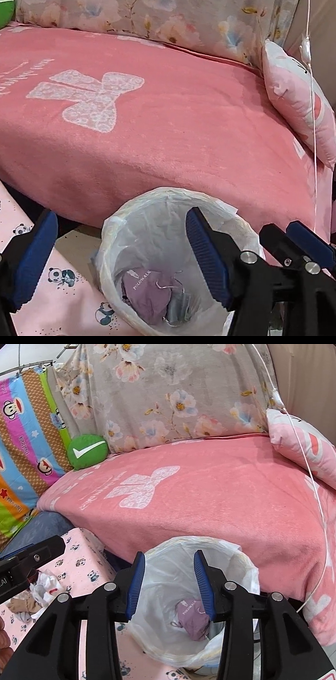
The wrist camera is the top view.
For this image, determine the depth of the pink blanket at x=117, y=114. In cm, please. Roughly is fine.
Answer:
~45 centimeters
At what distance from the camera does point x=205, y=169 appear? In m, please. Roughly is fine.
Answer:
~0.40 meters
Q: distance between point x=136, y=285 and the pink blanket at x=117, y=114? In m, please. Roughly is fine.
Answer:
~0.35 meters
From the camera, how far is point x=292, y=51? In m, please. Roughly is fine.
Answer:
~0.74 meters
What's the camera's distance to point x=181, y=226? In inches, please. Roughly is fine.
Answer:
~17 inches
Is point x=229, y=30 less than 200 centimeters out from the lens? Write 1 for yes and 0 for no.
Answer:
1
